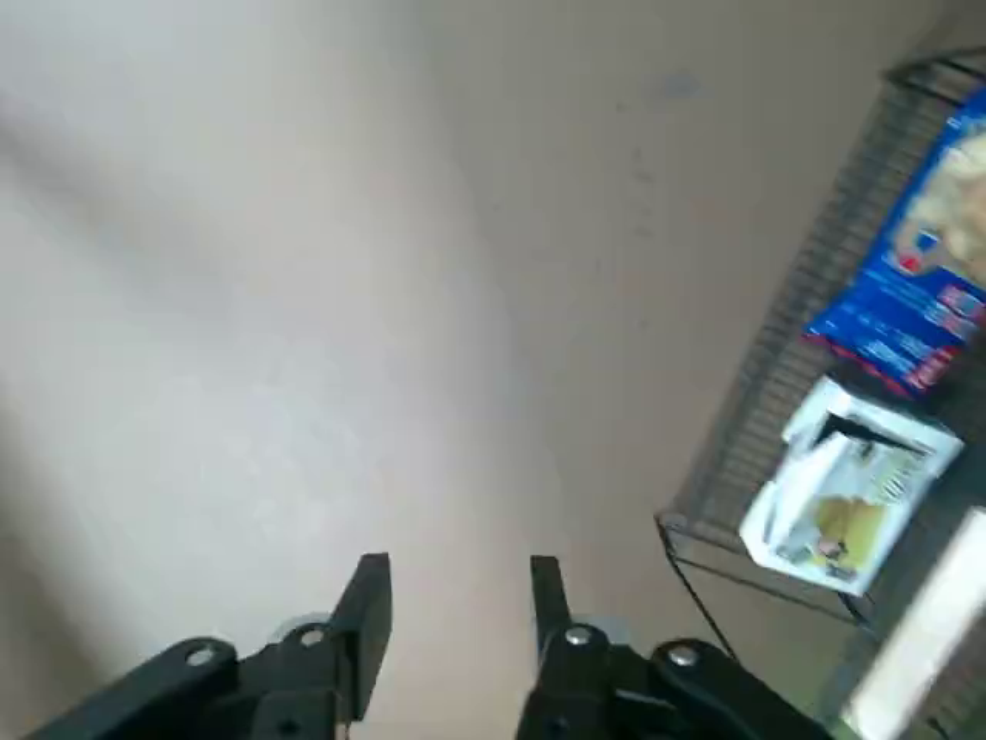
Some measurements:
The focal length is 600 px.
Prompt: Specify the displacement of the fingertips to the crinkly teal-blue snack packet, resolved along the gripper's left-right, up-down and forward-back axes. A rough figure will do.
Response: Right: 302 millimeters / up: 66 millimeters / forward: 276 millimeters.

